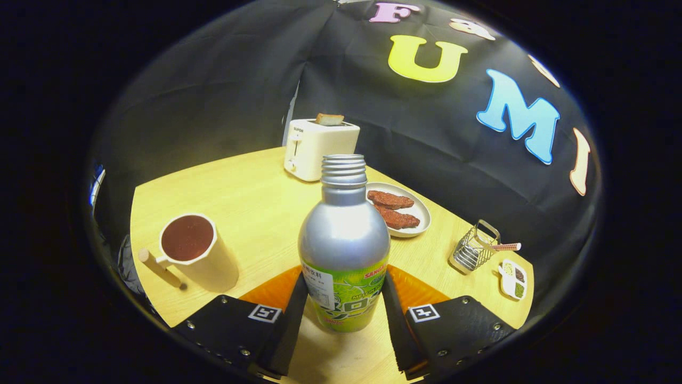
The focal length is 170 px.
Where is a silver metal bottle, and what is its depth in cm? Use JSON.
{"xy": [343, 240], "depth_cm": 9.2}
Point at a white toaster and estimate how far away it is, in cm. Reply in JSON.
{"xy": [314, 146], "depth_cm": 40.9}
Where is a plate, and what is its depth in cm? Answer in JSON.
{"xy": [418, 211], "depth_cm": 41.3}
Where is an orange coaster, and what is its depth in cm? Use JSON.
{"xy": [272, 292], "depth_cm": 9.4}
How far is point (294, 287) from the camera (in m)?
0.105
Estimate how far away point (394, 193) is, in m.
0.465
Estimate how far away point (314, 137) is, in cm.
39.4
